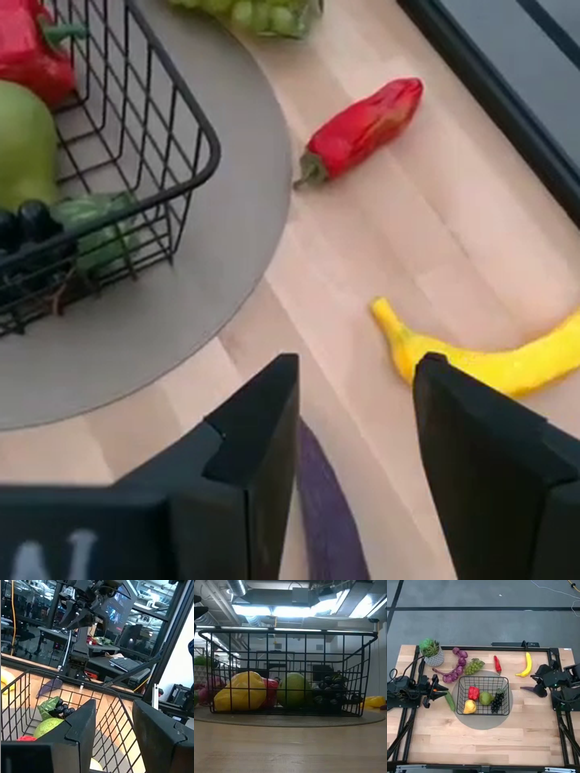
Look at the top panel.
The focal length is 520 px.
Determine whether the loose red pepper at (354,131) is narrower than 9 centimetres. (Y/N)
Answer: Y
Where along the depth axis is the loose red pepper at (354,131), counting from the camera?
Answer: 39.0 centimetres
